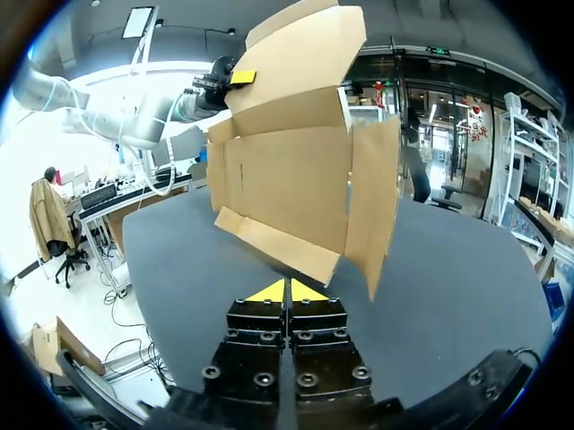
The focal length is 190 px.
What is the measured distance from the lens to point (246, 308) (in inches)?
3.24

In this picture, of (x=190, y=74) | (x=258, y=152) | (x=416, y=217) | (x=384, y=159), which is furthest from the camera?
(x=190, y=74)

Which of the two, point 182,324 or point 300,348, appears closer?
point 300,348

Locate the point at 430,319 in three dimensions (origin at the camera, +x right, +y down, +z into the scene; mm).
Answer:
(169, 125, 152)

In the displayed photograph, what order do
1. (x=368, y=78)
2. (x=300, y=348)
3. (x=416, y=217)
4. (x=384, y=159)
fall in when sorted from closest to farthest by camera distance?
(x=300, y=348)
(x=384, y=159)
(x=416, y=217)
(x=368, y=78)

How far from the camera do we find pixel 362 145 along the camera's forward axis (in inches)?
6.31

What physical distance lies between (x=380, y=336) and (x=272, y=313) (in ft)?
0.493

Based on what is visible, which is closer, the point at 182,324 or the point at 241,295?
the point at 182,324

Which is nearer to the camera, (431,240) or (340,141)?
(340,141)

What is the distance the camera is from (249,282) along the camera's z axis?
0.246m

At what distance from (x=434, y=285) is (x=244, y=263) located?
29.6cm

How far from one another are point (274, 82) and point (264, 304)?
23.3 cm

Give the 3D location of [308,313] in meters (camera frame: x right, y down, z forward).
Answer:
(0.009, 0.046, 0.079)

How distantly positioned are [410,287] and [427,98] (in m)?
5.233

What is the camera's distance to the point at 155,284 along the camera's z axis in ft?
0.733

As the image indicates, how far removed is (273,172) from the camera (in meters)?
0.264

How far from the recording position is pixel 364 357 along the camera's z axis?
0.430ft

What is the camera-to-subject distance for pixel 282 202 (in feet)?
0.872

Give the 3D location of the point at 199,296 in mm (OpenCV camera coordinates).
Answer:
(-119, 108, 213)

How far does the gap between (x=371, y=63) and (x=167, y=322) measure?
15.018ft

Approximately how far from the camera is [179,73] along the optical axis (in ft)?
7.204

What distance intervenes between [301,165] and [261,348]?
0.202 meters

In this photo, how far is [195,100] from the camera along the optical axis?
0.312 metres
